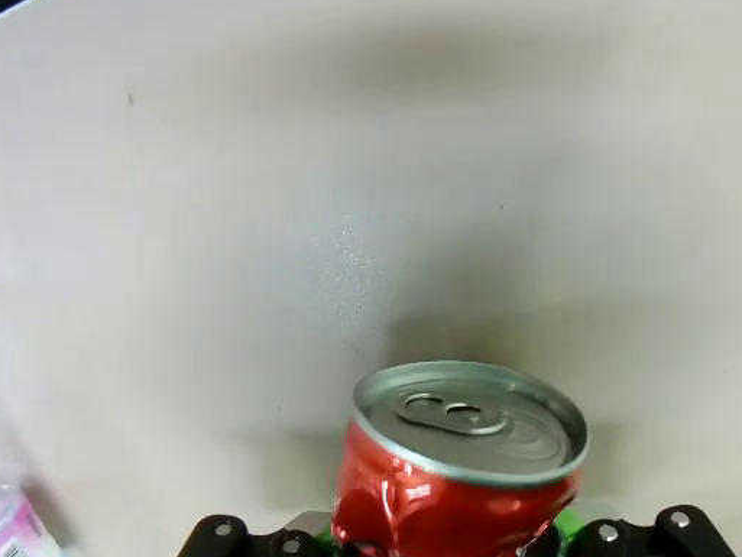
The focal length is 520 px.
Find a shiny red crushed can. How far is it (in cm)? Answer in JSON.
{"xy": [463, 457], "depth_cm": 10.4}
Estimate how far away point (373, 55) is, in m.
0.12
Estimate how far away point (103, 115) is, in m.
0.12
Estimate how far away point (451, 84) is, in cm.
12.2
